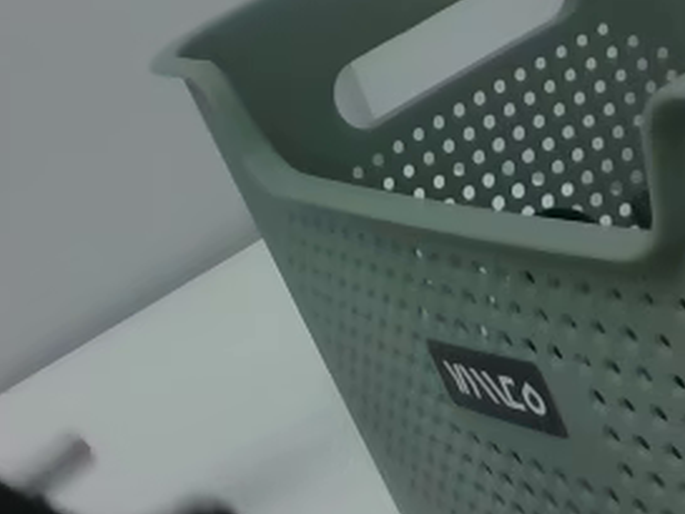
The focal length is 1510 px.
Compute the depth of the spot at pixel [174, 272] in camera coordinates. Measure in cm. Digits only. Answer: 95.1
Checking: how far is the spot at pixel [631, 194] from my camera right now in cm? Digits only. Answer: 62.3
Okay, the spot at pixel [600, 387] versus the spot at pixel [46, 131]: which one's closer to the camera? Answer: spot at pixel [600, 387]
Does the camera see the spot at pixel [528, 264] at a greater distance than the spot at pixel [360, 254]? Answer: nope
